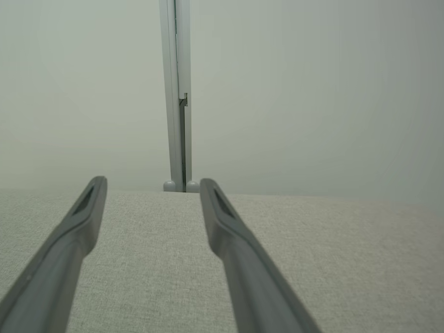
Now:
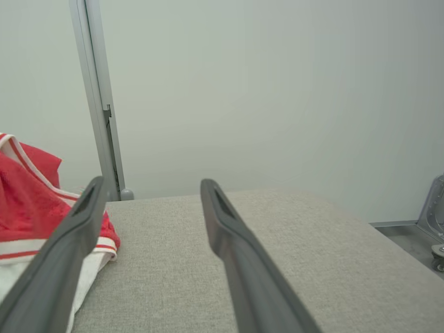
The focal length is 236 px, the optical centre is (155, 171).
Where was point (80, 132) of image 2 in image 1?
[153, 120]
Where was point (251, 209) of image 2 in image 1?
[355, 218]
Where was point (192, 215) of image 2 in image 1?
[284, 217]
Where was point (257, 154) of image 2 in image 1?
[346, 157]
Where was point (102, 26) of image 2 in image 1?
[189, 11]
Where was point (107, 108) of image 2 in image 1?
[184, 96]
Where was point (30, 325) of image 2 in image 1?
on the gripper
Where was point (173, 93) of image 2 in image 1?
[257, 84]
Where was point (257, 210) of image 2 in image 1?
[363, 220]
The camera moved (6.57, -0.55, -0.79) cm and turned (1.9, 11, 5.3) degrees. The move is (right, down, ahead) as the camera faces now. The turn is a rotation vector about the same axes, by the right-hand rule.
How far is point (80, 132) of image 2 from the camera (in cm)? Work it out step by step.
In image 1: (153, 120)
Lens distortion: small
Without the rotation = (153, 120) rotated by (-1.9, -11, -5.3) degrees = (103, 130)
Shift in x = 103 - 80 = 23 px
Pixels from centre = 103 - 155 = -52 px
Depth = (focal length * move right - pixels from centre * move ahead) / shift = (236 * 6.57 - (-52) * (-0.79)) / 23 = (1550.52 - 41.08) / 23 = 1509.44 / 23 = 65.6 cm
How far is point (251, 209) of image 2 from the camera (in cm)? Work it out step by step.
In image 1: (355, 218)
Lens distortion: too large to triangulate
Depth by eye ≈ 37.1 cm
